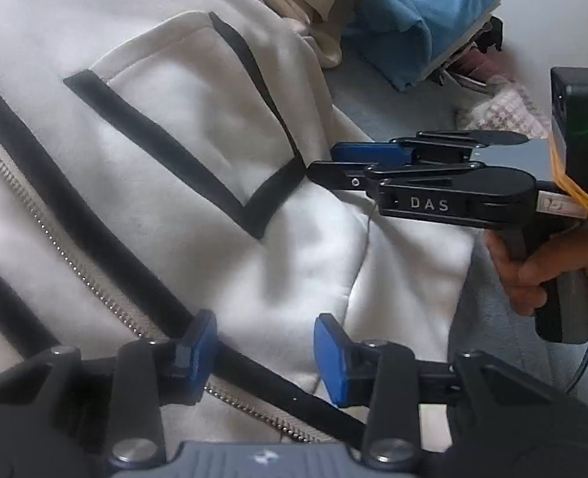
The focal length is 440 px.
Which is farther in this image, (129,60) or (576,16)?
(576,16)

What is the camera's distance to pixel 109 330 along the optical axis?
0.152 meters

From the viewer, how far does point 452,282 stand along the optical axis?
0.288 metres

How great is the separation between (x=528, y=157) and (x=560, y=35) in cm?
145.9

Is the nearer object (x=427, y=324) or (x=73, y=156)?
(x=73, y=156)

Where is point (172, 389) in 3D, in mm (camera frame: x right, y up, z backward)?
(-29, -37, -99)

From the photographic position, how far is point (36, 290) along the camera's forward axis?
0.450 feet

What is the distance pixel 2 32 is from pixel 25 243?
0.435 feet

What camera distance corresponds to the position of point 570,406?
0.219ft

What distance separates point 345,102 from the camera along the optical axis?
15.63 inches

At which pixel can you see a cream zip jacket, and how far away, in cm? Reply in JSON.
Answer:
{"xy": [39, 15], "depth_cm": 19.6}

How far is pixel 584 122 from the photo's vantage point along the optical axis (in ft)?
0.598

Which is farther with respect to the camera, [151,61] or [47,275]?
[151,61]

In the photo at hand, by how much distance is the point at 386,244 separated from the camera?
0.260 metres

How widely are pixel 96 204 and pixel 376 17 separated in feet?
1.219

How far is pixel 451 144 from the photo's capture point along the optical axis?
0.256m

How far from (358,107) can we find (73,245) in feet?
1.051

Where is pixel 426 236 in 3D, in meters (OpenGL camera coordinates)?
(0.093, 0.001, -0.295)
